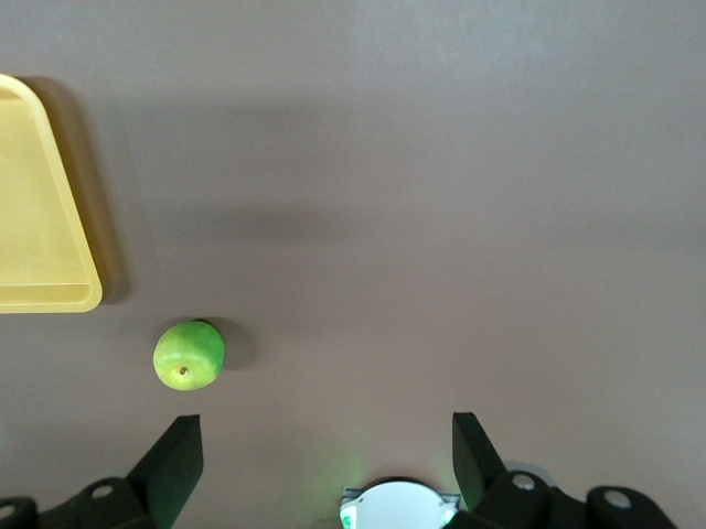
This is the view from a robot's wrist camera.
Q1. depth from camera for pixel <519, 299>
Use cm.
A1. Close to 51.5 cm.

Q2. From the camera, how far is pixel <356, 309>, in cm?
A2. Around 52.9 cm.

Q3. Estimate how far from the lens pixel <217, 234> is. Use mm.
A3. I'd estimate 493 mm.

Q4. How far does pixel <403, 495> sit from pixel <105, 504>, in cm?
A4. They're about 62.4 cm apart.

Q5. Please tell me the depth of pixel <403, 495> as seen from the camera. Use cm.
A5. Estimated at 63.6 cm.

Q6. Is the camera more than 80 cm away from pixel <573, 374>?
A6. no

